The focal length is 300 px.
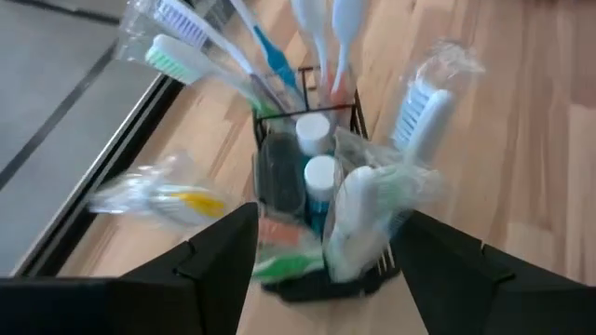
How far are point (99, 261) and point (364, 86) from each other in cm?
32.1

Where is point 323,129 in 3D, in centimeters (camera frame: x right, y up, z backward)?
(1.5, 2.6, -19.4)

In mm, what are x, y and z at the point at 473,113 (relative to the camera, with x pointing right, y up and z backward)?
(177, 58, -306)

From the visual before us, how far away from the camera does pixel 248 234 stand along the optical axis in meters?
0.089

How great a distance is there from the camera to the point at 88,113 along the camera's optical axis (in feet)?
4.921

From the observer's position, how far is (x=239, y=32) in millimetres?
399

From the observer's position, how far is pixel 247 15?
16.8cm

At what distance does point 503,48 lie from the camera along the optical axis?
1.114 ft

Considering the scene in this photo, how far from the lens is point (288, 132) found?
202 millimetres

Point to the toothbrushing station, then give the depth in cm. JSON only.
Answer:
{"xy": [302, 191], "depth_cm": 18.4}

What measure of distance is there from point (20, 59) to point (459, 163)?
239.3 cm

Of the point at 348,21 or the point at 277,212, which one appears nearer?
the point at 348,21

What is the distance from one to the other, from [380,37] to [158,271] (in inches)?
14.94

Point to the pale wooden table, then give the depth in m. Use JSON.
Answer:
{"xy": [521, 140], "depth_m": 0.287}

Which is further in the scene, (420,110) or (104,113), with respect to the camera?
(104,113)

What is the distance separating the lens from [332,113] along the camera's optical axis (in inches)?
7.79

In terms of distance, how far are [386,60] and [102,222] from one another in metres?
0.351

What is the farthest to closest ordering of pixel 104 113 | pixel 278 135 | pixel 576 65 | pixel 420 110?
pixel 104 113 → pixel 576 65 → pixel 278 135 → pixel 420 110

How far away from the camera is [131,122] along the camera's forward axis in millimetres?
330
